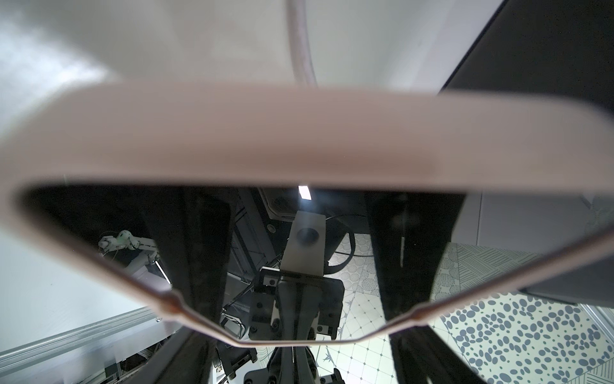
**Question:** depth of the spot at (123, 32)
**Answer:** 2.0 inches

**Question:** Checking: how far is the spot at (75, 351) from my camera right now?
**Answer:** 10.8 inches

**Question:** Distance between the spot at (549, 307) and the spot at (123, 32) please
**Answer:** 37.0 inches

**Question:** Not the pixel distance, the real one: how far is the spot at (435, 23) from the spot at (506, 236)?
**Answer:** 5.8 inches

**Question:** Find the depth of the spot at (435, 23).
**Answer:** 4.1 inches

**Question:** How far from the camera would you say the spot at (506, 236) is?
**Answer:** 6.2 inches

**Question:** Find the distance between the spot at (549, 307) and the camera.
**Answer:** 22.6 inches

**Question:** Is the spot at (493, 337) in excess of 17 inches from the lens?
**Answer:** yes

